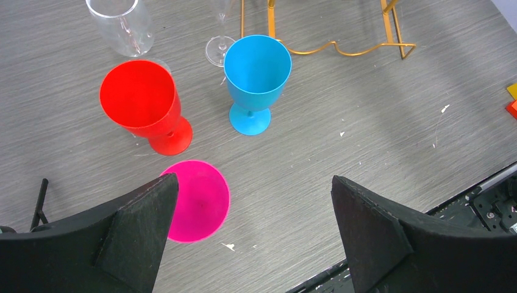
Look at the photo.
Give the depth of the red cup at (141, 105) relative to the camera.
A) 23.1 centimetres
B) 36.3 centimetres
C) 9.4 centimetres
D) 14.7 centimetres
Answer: B
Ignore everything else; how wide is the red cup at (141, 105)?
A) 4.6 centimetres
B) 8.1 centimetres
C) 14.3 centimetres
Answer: B
